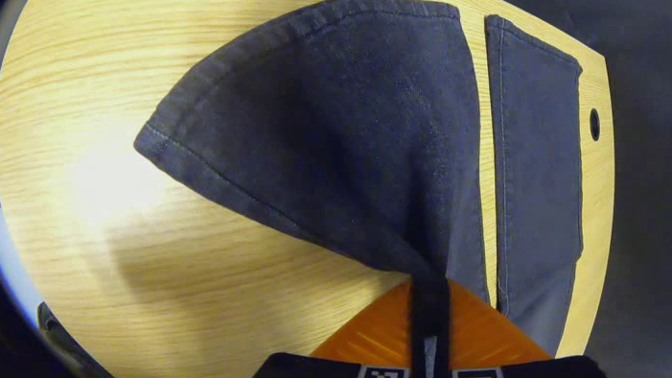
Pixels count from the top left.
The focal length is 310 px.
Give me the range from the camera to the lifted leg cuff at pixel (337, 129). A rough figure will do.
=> 6 inches
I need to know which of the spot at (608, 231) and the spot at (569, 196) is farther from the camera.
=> The spot at (608, 231)
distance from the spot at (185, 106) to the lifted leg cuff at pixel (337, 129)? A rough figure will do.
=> 3 inches
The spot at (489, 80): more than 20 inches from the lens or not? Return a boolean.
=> False
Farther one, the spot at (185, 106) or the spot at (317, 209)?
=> The spot at (317, 209)
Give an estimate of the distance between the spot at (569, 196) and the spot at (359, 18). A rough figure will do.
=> 14 inches
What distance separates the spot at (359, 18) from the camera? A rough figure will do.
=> 6 inches
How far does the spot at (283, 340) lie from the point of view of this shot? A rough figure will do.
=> 6 inches
